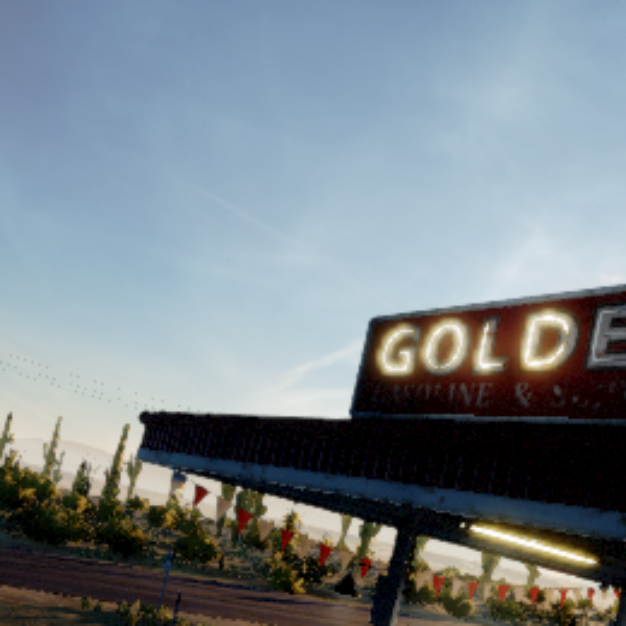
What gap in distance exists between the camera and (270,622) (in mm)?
23334

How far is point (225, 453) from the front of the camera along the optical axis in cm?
1015

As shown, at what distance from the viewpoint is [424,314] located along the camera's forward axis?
1115cm

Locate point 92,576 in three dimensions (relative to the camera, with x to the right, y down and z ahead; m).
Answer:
(-7.23, 8.68, 23.57)

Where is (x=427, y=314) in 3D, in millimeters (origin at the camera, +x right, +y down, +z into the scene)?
(1496, 100, 11111)

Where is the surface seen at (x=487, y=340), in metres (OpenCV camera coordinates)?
(2.11, 0.43, 10.18)

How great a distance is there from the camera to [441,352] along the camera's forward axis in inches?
421

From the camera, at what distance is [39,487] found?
55952 mm

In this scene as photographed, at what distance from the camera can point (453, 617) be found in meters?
43.5

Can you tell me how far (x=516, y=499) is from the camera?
6532 mm

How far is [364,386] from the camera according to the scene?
1163 centimetres

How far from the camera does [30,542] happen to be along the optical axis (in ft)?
95.7
